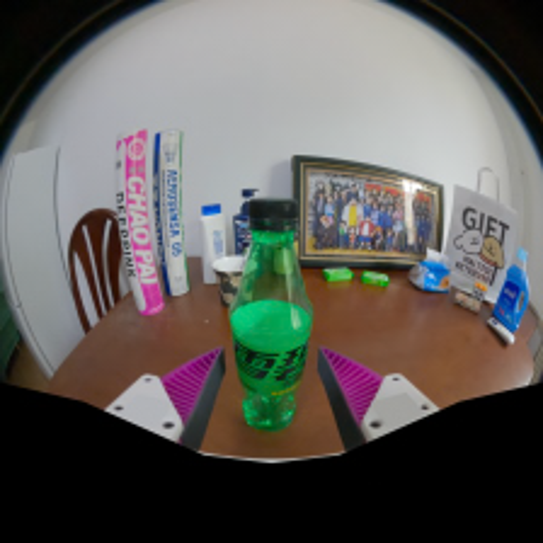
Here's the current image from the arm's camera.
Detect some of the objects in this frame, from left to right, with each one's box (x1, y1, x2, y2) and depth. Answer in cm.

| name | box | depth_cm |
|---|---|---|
| brown wooden chair | [68, 208, 121, 335] | 56.4 |
| pink shuttlecock tube | [116, 128, 165, 315] | 27.4 |
| white bottle | [201, 204, 225, 284] | 49.5 |
| paper cup | [213, 257, 245, 305] | 47.8 |
| green plastic bottle | [230, 199, 313, 431] | 13.6 |
| blue bottle | [233, 189, 257, 255] | 54.3 |
| framed group photo | [291, 155, 444, 269] | 63.4 |
| small green packet | [322, 267, 354, 281] | 59.3 |
| small green packet | [361, 272, 390, 286] | 56.6 |
| blue tissue pack | [410, 259, 451, 293] | 50.8 |

